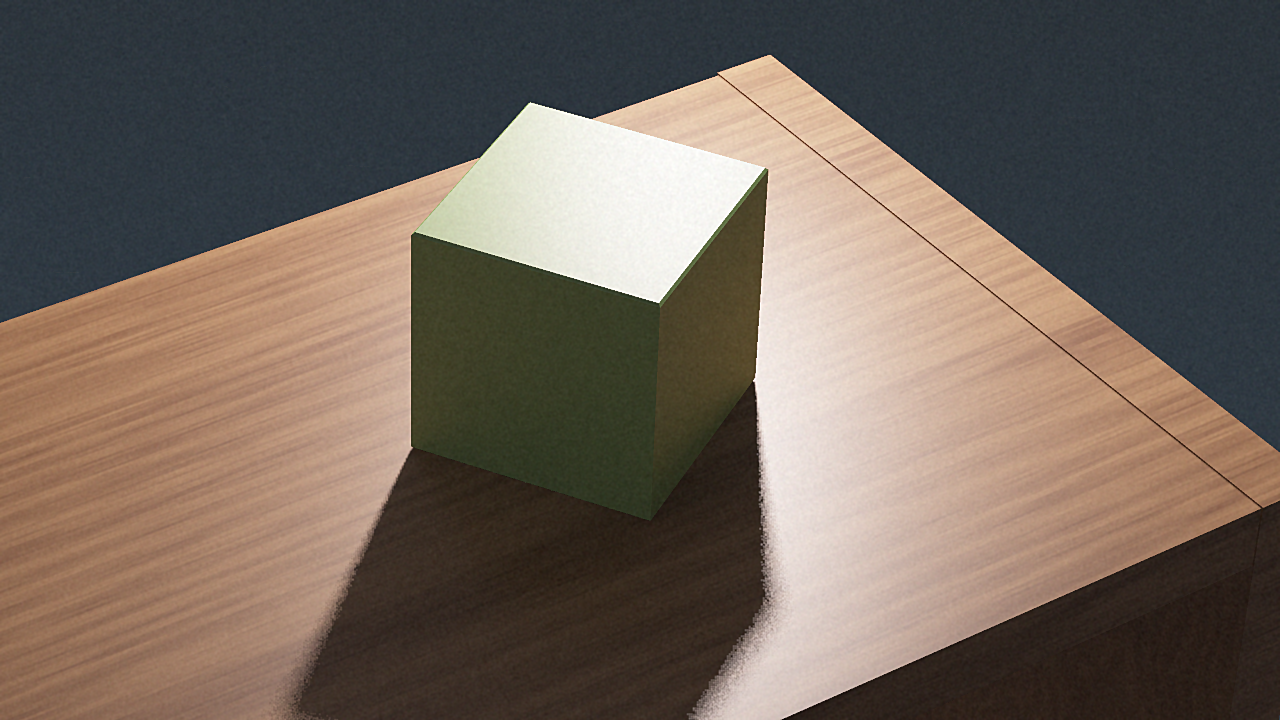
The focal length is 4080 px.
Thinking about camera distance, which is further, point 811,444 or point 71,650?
point 811,444

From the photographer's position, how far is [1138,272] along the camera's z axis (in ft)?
9.446

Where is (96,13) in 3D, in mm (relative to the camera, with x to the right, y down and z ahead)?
(-414, -264, 3109)

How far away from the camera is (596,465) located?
861 millimetres

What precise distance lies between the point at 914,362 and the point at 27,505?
20.0cm

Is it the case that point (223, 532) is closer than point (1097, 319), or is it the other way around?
point (223, 532)

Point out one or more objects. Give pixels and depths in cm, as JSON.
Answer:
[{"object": "block", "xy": [586, 308], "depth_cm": 83.8}]

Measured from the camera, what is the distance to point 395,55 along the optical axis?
3075 millimetres

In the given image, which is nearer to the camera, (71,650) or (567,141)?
(71,650)

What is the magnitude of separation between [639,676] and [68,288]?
2.039 meters

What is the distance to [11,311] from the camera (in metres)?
2.796

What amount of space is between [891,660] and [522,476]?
94mm

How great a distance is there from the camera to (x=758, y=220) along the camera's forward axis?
0.875m

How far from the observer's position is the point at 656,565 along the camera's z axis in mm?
852

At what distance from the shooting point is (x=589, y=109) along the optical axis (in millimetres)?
3025

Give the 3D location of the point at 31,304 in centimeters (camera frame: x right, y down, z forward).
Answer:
(-41.8, -3.8, 280.4)

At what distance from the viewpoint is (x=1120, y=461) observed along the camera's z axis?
2.906ft

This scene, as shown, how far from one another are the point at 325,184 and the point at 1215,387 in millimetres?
654
